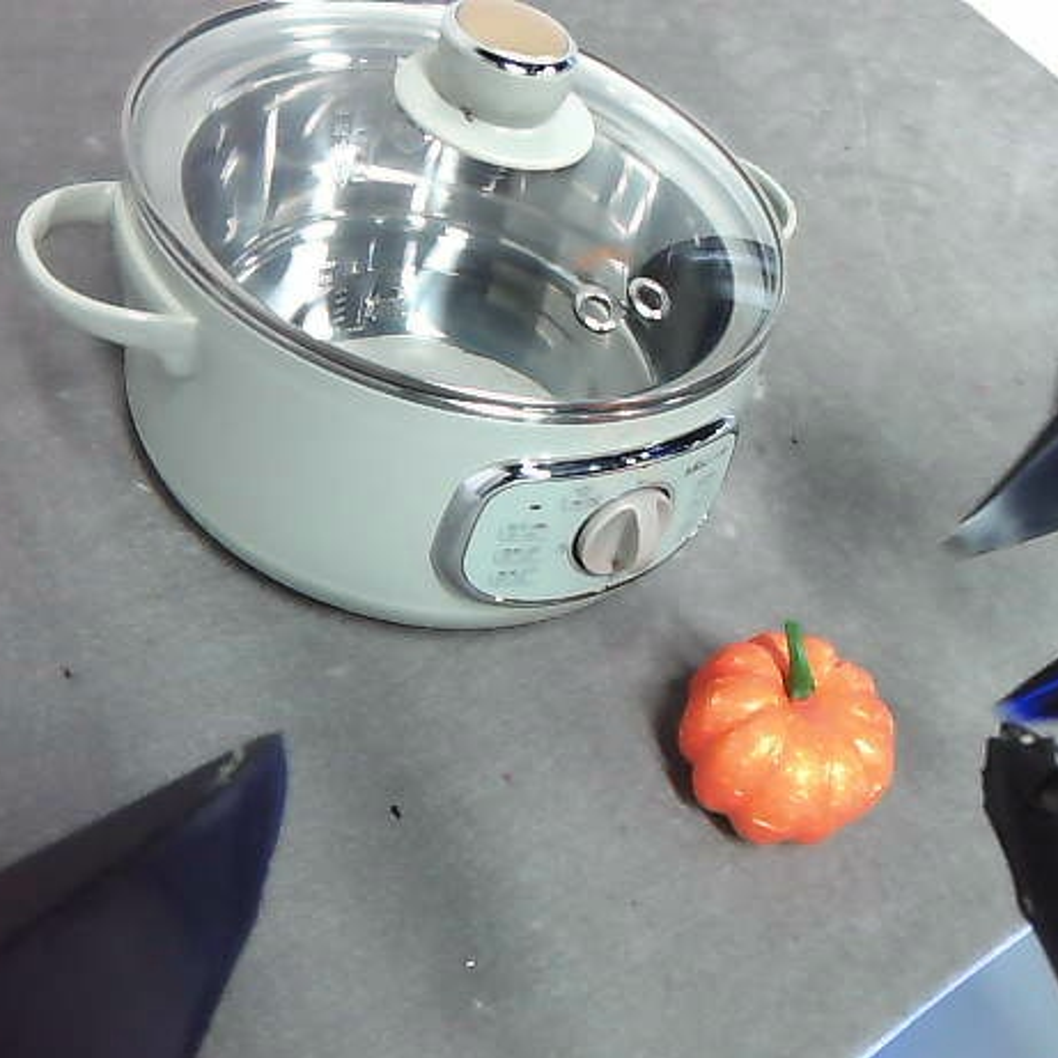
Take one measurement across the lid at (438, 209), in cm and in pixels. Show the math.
True size: about 24.4 cm
Edges: (141, 209), (769, 209)
Size in the image = 769 - 141 = 628 px
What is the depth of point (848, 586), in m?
0.509
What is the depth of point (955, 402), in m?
0.632
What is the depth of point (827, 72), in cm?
88.8
